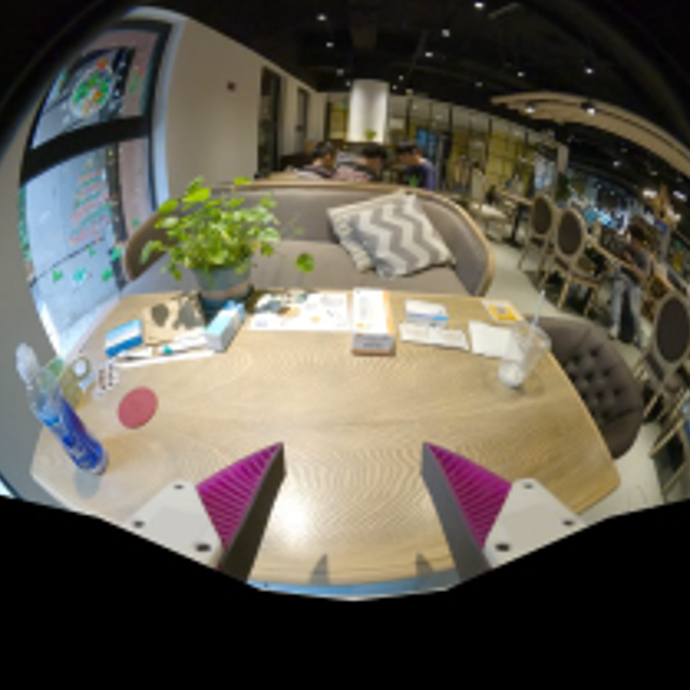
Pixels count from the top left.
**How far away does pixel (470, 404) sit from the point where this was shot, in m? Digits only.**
0.46

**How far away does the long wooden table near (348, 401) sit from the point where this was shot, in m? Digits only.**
0.46

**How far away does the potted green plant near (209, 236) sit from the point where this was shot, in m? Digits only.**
0.48

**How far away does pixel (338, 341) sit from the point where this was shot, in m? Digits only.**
0.57

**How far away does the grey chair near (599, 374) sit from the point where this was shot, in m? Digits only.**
0.50

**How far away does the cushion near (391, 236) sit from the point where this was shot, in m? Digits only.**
1.26

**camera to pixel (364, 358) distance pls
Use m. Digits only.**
0.54

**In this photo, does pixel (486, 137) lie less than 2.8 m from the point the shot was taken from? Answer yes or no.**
no

